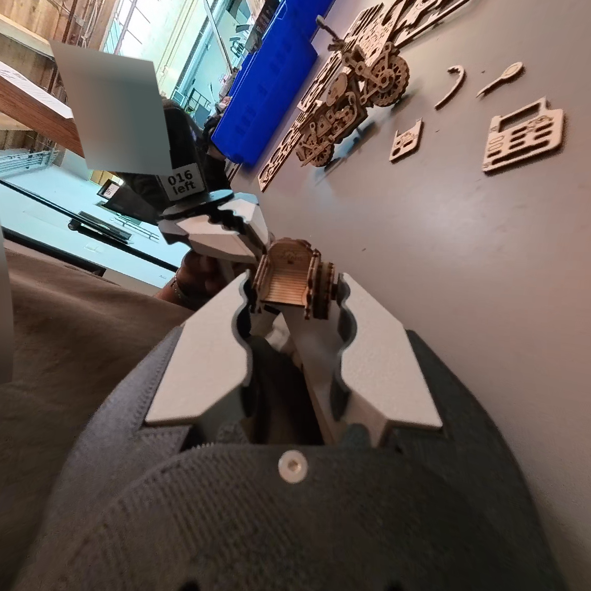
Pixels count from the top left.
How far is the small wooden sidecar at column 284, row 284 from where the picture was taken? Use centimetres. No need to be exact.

about 14 cm

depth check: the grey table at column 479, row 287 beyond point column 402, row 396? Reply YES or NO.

YES

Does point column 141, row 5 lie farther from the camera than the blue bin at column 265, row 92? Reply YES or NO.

YES

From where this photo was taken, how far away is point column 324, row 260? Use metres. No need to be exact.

about 0.22 m

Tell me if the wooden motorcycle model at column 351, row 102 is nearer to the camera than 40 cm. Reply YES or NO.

YES

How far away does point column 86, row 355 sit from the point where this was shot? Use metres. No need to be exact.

about 0.21 m

